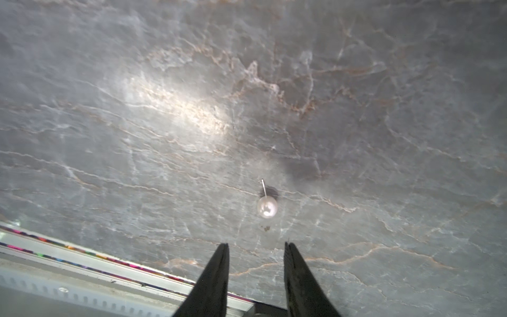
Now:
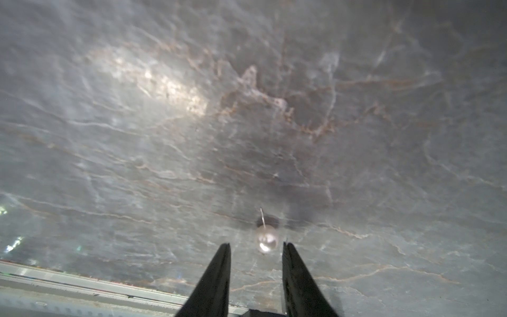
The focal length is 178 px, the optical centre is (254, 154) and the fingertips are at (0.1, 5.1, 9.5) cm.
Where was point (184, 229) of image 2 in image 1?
[200, 202]
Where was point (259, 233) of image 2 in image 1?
[262, 205]
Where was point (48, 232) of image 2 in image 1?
[89, 205]
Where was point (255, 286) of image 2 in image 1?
[259, 269]
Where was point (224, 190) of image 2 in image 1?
[233, 162]
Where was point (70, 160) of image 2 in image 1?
[120, 136]
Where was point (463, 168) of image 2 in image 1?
[422, 140]
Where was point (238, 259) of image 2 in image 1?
[244, 235]
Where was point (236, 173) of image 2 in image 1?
[243, 146]
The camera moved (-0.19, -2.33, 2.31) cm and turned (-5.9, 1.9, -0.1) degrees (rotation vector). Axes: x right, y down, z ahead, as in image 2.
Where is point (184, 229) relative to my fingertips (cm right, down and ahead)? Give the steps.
Match in image 1: (200, 202)
Lens distortion: small
Corrected for the turn = (200, 202) rotated by (5.9, -1.9, 0.1) degrees = (195, 183)
Shift in y = 183 − 229 = -46 px
Pixels from centre = 183 − 154 = 29 px
Depth = (focal length × move down − pixels from centre × move ahead) ÷ shift = (178 × (-2.33) − 29 × 2.31) ÷ (-46) = (-414.74 − 66.99) ÷ (-46) = -481.73 ÷ (-46) = 10.5 cm
Right of the camera ≈ -4.1 cm
Down from the camera ≈ 4.1 cm
Offset = (right, down, depth) − fingertips = (-4.1, 4.1, 10.5) − (0.1, 5.1, 9.5) = (-4.2, -1.0, 1.0) cm
Between the fingers? maybe
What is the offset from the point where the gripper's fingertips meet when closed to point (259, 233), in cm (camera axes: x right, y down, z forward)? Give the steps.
Match in image 1: (262, 205)
Lens distortion: small
Corrected for the turn = (262, 205) rotated by (5.9, -1.9, 0.1) degrees = (256, 186)
Shift in y = 186 − 233 = -47 px
Pixels from centre = 186 − 154 = 32 px
Depth = (focal length × move down − pixels from centre × move ahead) ÷ shift = (178 × (-2.33) − 32 × 2.31) ÷ (-47) = (-414.74 − 73.92) ÷ (-47) = -488.66 ÷ (-47) = 10.4 cm
Right of the camera ≈ 0.3 cm
Down from the camera ≈ 4.3 cm
Offset = (right, down, depth) − fingertips = (0.3, 4.3, 10.4) − (0.1, 5.1, 9.5) = (0.2, -0.8, 0.9) cm
Between the fingers? maybe
